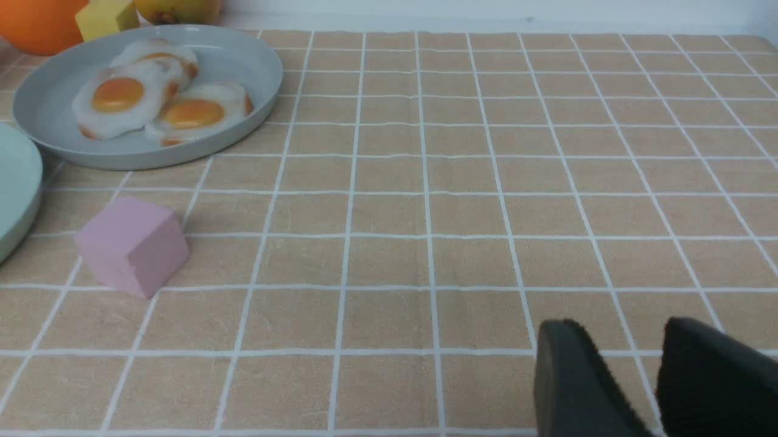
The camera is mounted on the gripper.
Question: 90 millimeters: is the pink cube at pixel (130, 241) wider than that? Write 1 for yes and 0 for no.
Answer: 0

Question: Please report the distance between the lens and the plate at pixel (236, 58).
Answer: 46.2 centimeters

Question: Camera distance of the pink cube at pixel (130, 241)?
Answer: 26.6 centimeters

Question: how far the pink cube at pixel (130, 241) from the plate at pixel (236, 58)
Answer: 24.6 centimeters

